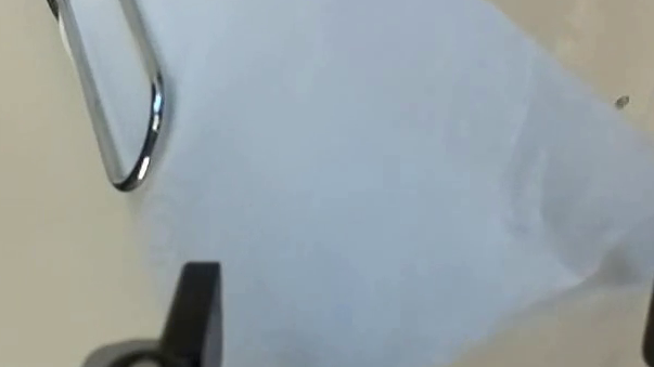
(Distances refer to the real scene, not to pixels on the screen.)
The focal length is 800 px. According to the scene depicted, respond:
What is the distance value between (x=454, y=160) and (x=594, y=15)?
0.451 meters

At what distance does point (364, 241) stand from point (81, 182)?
0.356 meters

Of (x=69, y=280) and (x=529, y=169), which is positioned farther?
(x=69, y=280)

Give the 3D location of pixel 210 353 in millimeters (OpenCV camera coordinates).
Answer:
(-20, 29, 135)

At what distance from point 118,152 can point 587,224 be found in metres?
0.160

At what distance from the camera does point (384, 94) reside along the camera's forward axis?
208 mm

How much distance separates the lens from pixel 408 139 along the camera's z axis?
0.198 meters

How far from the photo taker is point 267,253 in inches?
8.08

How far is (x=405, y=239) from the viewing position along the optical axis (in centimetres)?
18.6

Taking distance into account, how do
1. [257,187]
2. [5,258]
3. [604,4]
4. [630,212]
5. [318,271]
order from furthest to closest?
[604,4] → [5,258] → [257,187] → [318,271] → [630,212]

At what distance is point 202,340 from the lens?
12.6 cm

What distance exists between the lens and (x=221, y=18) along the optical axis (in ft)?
0.844

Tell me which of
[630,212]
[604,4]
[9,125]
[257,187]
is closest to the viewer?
[630,212]

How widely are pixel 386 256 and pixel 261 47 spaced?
86 mm

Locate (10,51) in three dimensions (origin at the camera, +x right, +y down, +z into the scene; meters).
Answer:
(-0.174, -0.073, 0.432)

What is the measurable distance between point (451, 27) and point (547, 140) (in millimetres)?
43

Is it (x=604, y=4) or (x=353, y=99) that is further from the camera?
(x=604, y=4)

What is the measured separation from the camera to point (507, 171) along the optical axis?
183mm

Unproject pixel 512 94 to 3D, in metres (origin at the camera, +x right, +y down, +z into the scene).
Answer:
(0.043, -0.021, 0.191)

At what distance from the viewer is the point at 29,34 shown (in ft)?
1.411

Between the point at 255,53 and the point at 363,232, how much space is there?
7.6 cm

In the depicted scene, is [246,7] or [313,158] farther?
[246,7]

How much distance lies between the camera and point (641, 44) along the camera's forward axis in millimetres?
632
